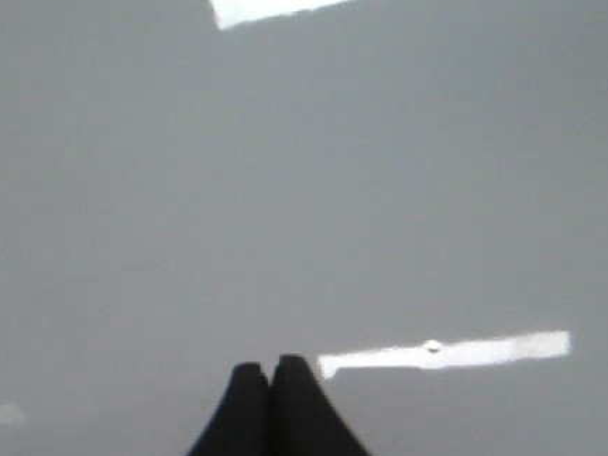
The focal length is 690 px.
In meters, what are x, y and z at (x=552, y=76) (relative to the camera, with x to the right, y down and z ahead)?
(0.092, -0.056, 0.261)

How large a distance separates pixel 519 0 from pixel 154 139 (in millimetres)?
151

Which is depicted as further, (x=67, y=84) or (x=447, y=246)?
(x=67, y=84)

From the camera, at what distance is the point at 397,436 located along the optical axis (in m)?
0.25

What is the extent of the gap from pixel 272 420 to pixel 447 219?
17.6cm

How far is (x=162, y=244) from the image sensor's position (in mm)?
270

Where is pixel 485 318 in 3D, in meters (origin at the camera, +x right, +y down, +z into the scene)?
(0.065, 0.032, 0.250)

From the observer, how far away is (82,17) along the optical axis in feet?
0.95

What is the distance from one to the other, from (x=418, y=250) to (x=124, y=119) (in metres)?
0.13

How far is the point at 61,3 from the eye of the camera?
0.29 metres

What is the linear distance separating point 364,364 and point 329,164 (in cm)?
7.7

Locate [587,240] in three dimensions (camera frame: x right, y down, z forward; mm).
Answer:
(100, 4, 251)

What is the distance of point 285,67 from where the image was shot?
0.900ft

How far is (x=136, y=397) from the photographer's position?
26.2 centimetres

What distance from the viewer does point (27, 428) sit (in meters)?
0.27

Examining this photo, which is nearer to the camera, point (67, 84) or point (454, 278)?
point (454, 278)

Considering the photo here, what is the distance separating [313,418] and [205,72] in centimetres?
21.0

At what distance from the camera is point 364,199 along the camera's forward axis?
0.26 metres

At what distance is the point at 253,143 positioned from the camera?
272 mm

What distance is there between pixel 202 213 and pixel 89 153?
5.5cm

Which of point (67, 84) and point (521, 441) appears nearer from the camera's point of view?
point (521, 441)
